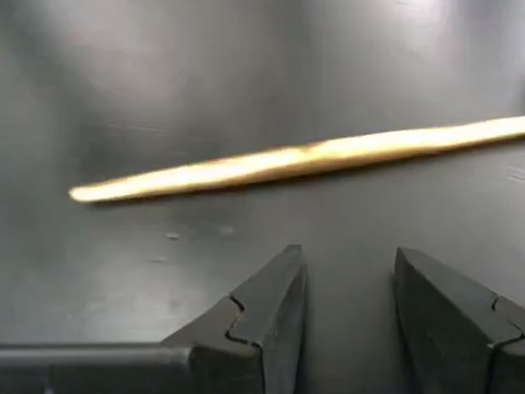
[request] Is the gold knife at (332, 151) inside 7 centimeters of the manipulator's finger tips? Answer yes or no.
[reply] yes
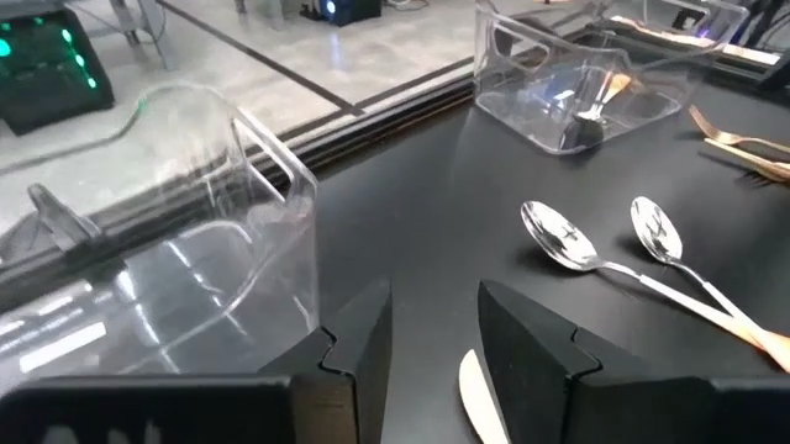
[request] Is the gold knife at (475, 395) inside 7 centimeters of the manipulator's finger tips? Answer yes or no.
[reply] no
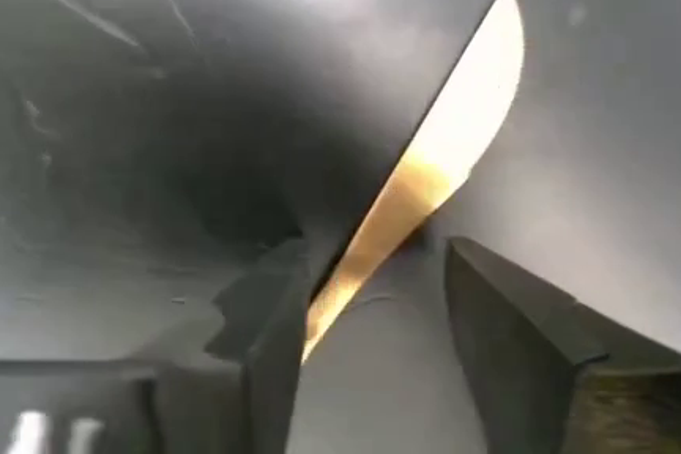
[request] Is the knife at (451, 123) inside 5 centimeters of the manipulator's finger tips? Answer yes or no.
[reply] yes
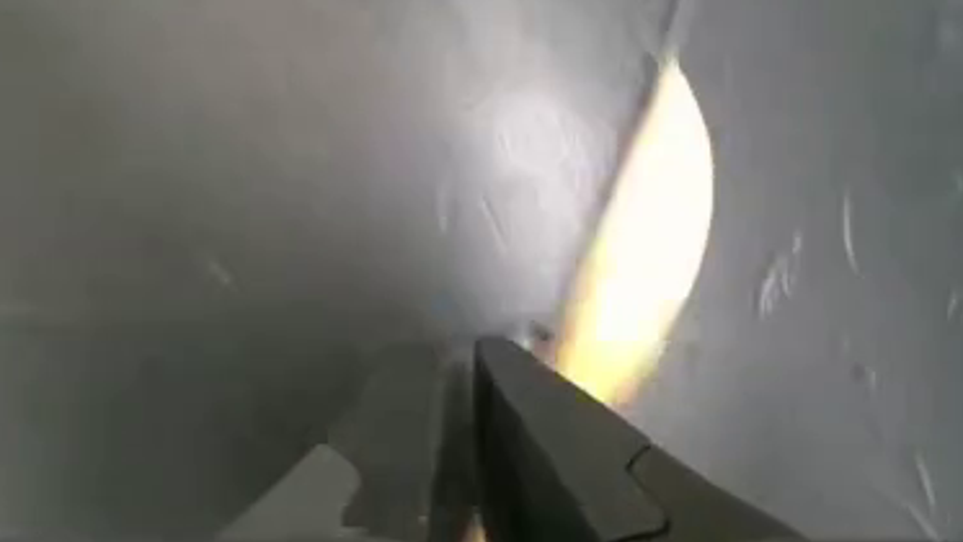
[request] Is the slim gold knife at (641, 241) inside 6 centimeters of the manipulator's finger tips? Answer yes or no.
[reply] yes
